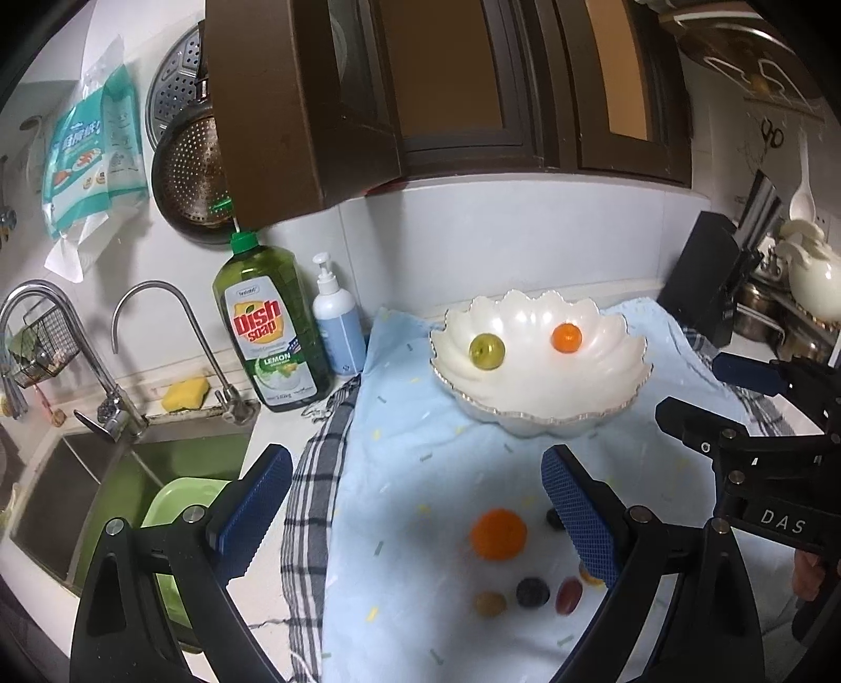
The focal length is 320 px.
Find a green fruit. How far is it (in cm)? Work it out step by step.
Position in the image: (486, 352)
Edges: (487, 333), (487, 370)
Size in pixels = 370 - 333 = 37 px
True size ≈ 4.9 cm
Distance = focal length * true size / size in pixels = 320 * 4.9 / 37 = 42.4 cm
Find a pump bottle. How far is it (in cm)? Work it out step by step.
Position in the image: (336, 314)
Edges: (316, 320), (357, 308)
Size in pixels = sqrt((357 - 316)^2 + (320 - 308)^2) = 43 px
True size ≈ 5.8 cm
Distance = focal length * true size / size in pixels = 320 * 5.8 / 43 = 43.2 cm
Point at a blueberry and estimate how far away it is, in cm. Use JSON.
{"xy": [532, 591], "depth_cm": 18.5}
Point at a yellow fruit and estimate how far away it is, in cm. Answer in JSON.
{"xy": [490, 603], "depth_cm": 19.3}
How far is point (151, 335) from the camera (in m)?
0.448
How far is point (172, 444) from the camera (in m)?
0.434
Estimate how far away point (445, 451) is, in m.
0.335
